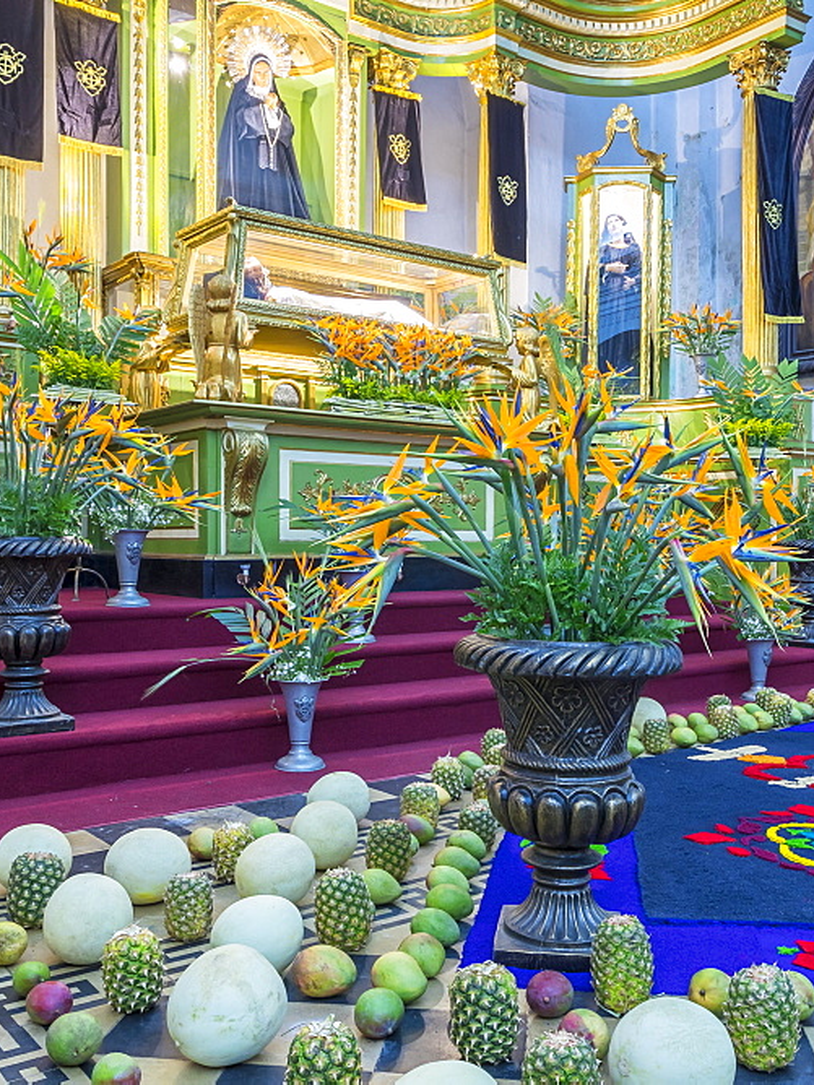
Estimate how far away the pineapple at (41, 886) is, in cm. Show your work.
Edges: (49, 852), (12, 922)
True size ≈ 18.0 cm
Size in pixels = √((49 − 12)² + (922 − 852)²) = 79 px
Focal length ≈ 1050 px
Distance from the camera = focal length × true size ÷ size in pixels = 1050 × 18.0 ÷ 79 = 239.2 cm
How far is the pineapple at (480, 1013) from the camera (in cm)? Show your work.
Edges: (484, 961), (484, 1066)
True size ≈ 17.7 cm
Size in pixels = 1066 − 961 = 105 px
Distance from the camera = focal length × true size ÷ size in pixels = 1050 × 17.7 ÷ 105 = 177.0 cm
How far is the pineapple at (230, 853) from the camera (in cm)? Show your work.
Edges: (245, 824), (218, 882)
True size ≈ 16.9 cm
Size in pixels = √((245 − 218)² + (882 − 824)²) = 64 px
Distance from the camera = focal length × true size ÷ size in pixels = 1050 × 16.9 ÷ 64 = 277.3 cm
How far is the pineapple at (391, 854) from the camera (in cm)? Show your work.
Edges: (398, 819), (398, 881)
True size ≈ 16.0 cm
Size in pixels = 881 − 819 = 62 px
Distance from the camera = focal length × true size ÷ size in pixels = 1050 × 16.0 ÷ 62 = 271.0 cm
